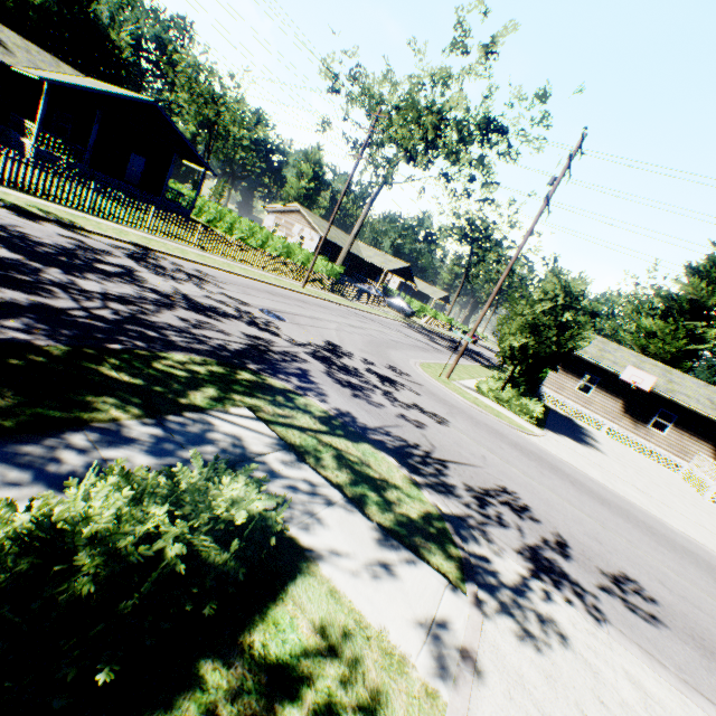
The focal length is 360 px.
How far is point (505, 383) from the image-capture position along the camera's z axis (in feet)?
57.3

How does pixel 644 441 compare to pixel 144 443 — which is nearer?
pixel 144 443

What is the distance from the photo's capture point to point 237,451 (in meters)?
4.86

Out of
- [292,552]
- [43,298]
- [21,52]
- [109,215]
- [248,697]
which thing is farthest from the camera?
[21,52]

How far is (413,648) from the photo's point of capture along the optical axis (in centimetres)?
337

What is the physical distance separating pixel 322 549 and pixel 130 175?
35217 millimetres

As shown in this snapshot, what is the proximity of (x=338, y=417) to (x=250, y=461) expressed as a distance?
2808mm

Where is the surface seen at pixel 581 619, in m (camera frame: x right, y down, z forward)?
(3.12, 3.66, 5.01)

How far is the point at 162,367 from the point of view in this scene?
601 cm

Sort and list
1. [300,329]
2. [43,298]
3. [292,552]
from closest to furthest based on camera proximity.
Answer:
[292,552], [43,298], [300,329]

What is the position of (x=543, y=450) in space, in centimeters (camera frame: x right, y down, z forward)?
(691, 345, 1337)

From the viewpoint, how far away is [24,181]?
1314 centimetres

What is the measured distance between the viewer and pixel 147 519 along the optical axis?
2.68 meters

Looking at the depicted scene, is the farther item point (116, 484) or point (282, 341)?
point (282, 341)

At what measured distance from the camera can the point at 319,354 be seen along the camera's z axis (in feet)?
37.7

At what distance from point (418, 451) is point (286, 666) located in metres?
5.46

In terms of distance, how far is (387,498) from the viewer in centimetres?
547

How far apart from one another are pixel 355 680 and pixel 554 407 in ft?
96.5

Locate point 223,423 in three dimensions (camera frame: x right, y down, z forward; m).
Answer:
(-2.00, 0.97, 5.31)

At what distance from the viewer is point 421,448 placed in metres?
8.16

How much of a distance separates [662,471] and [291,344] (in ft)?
85.7

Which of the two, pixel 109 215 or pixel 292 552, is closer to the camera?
pixel 292 552

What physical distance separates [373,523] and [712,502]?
2513cm
